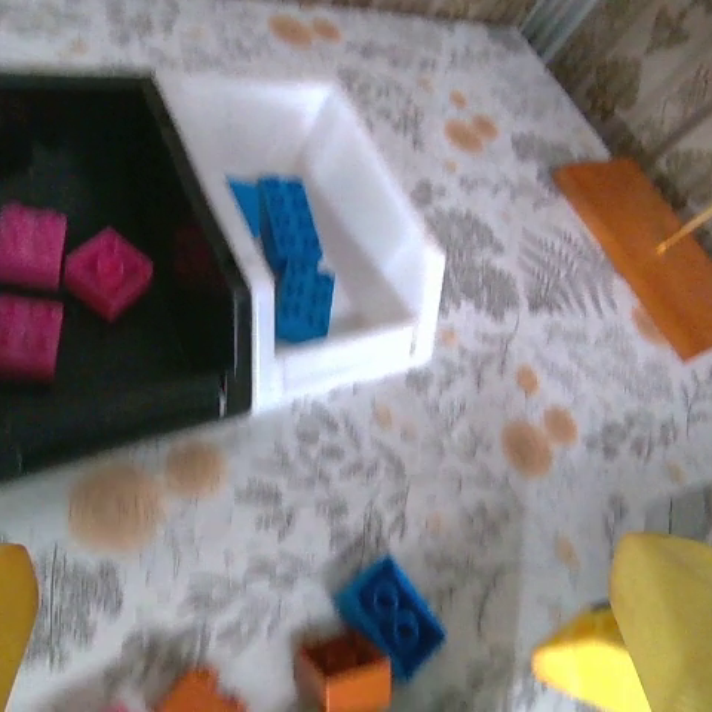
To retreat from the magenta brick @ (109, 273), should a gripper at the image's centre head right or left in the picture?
right
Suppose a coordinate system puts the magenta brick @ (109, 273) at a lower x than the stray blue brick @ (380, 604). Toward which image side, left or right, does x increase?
right
